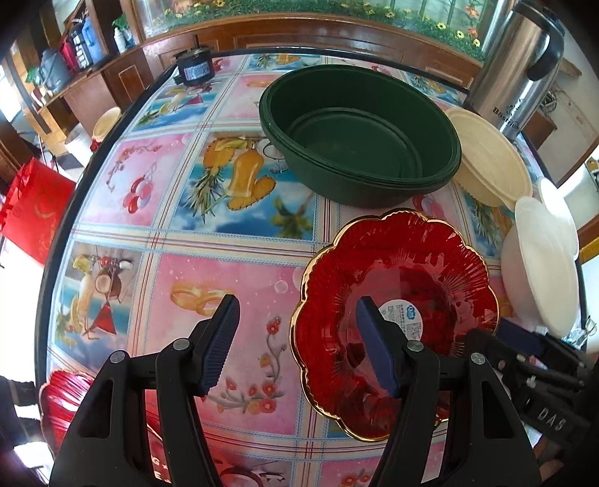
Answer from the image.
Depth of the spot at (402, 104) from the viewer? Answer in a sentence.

In this image, the depth of the spot at (402, 104) is roughly 0.196 metres.

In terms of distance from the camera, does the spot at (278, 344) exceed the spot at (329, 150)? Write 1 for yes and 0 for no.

0

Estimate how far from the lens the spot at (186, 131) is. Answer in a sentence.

Looking through the camera, the spot at (186, 131) is about 0.231 metres away.

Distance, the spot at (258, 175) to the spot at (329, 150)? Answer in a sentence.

The actual distance between the spot at (258, 175) and the spot at (329, 150) is close to 0.075 metres.

